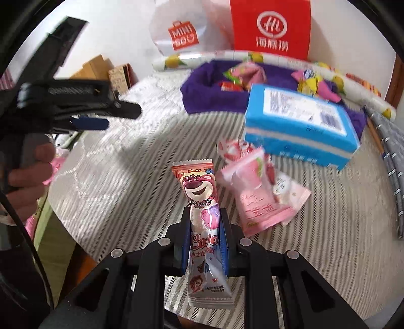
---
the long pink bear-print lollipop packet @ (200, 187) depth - 117 millimeters
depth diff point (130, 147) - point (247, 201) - 101 millimeters
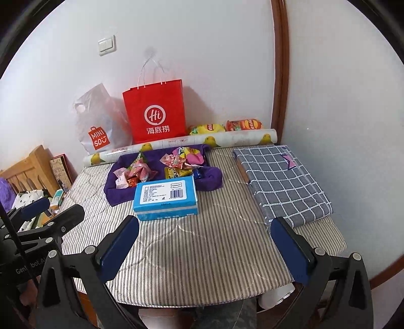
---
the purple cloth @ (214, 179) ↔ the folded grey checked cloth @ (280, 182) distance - 195 millimeters
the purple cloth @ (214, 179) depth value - 438 millimeters
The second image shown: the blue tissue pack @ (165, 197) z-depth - 353 millimeters
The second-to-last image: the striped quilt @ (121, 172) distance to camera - 206 millimeters
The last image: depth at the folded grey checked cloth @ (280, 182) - 426 millimeters
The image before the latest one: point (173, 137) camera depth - 232 millimeters
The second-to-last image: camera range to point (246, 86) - 262 millimeters
